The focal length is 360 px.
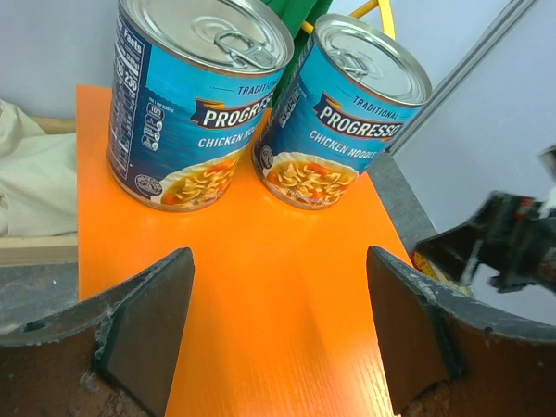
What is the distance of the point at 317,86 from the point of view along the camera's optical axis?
209 millimetres

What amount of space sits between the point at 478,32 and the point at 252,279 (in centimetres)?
84.4

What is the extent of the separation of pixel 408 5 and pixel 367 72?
56.1 centimetres

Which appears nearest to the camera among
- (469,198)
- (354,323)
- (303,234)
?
(354,323)

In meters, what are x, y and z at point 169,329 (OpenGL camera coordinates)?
(-0.035, -0.039, -0.117)

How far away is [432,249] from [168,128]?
0.33 metres

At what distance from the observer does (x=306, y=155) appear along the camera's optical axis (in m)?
0.24

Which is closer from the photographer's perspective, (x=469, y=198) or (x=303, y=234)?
(x=303, y=234)

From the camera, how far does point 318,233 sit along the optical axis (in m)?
0.27

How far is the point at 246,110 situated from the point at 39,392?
14.5cm

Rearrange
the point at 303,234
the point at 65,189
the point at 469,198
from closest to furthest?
the point at 303,234 → the point at 65,189 → the point at 469,198

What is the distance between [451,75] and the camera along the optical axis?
86.7 cm

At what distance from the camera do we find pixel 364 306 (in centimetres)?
25.0

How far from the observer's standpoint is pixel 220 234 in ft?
0.77

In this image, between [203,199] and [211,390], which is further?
[203,199]

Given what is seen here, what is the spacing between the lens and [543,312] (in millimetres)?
738

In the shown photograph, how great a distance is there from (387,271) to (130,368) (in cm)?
8.0

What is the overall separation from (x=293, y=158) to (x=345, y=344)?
0.12m

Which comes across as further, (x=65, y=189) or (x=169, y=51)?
(x=65, y=189)

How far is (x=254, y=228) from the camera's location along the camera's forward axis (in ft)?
0.82

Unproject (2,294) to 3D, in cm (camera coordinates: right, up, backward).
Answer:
(-35.8, -11.1, -46.9)

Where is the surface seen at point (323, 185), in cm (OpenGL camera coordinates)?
(3.2, 1.6, -25.6)

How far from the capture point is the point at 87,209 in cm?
20.7
